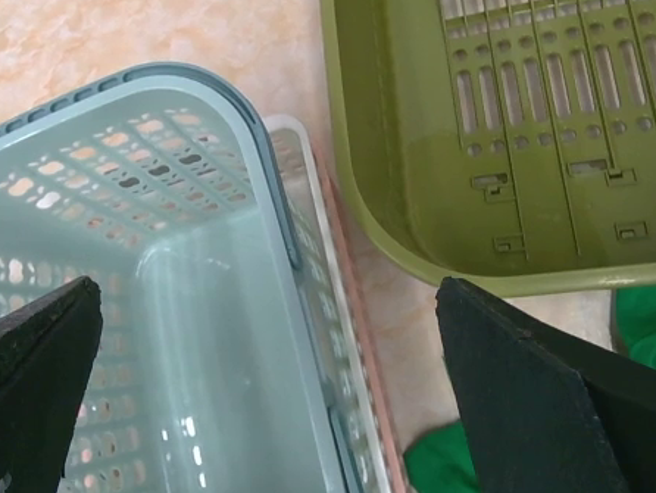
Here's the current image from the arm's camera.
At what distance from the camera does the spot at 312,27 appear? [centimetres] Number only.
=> 49.1
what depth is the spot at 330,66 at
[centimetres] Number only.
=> 30.3
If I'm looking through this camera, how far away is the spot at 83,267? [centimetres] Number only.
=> 38.9
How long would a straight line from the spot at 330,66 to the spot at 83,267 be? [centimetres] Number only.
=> 22.0
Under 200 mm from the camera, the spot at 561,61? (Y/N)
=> N
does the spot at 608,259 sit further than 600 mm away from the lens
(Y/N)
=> N
